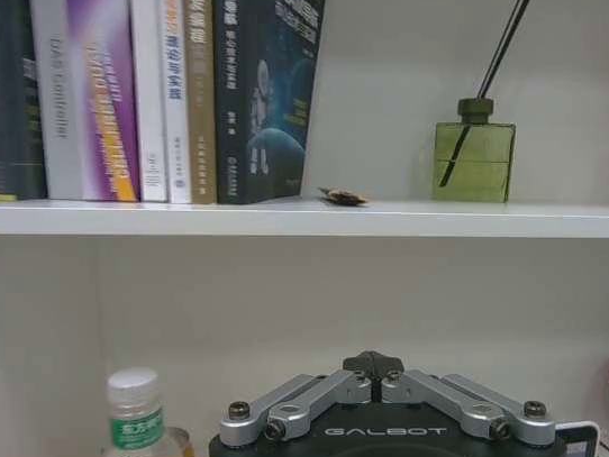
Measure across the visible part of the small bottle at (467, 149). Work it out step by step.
Actual size: about 8.9 cm
Opposite edges: (435, 148), (512, 152)
Size in the image = sqrt((512 - 435)^2 + (152 - 148)^2) = 77 px
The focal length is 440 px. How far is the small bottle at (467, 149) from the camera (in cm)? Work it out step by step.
Distance = focal length * actual size / size in the image = 440 * 8.9 / 77 = 50.9 cm
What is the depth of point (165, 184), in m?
0.35
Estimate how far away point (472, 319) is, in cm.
62.9
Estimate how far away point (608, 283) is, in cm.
65.5
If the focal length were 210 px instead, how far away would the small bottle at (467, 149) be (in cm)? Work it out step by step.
Distance = focal length * actual size / size in the image = 210 * 8.9 / 77 = 24.3 cm
